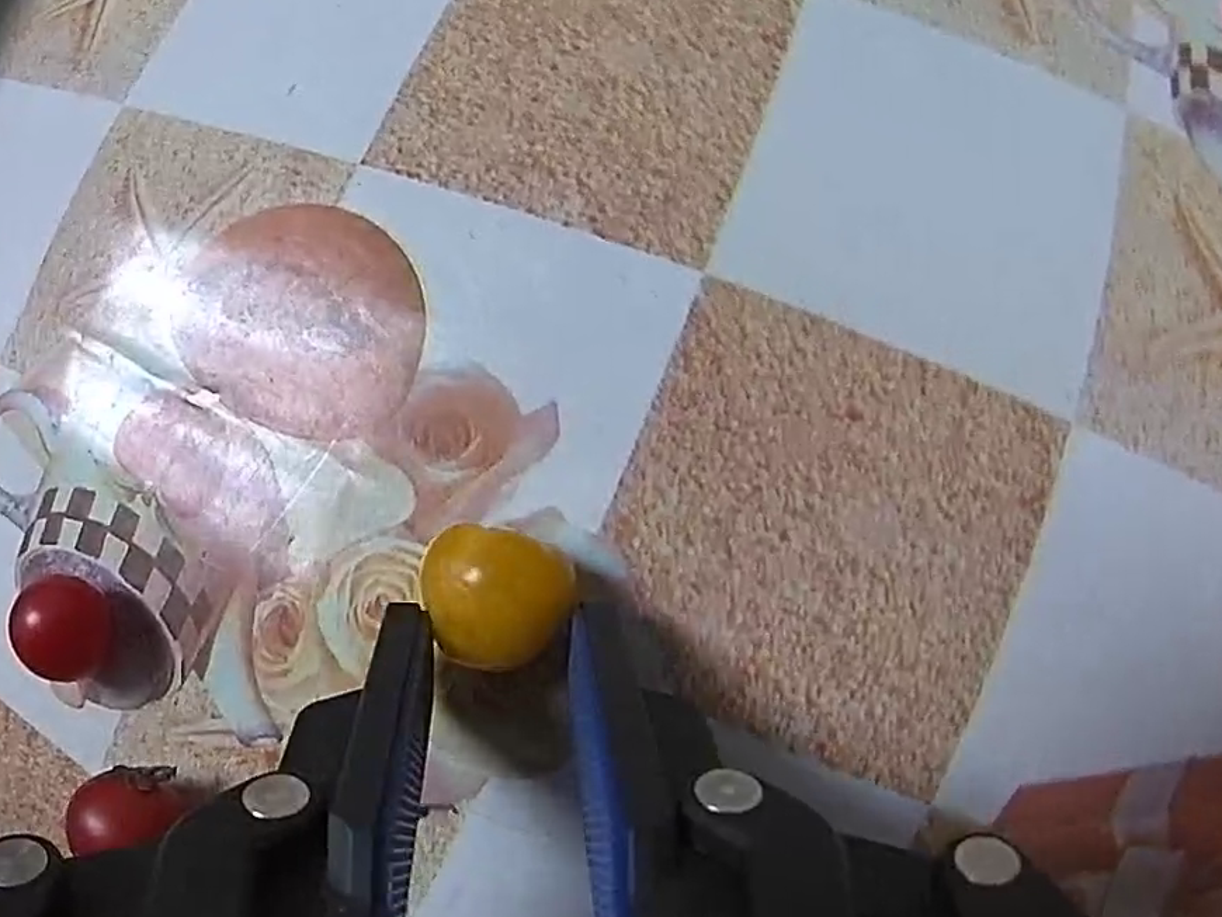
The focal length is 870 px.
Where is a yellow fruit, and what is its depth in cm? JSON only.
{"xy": [496, 593], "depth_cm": 11.6}
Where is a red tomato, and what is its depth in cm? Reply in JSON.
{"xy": [121, 808], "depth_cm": 12.3}
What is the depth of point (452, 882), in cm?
12.5
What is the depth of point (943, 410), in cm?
12.2
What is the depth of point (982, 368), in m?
0.12
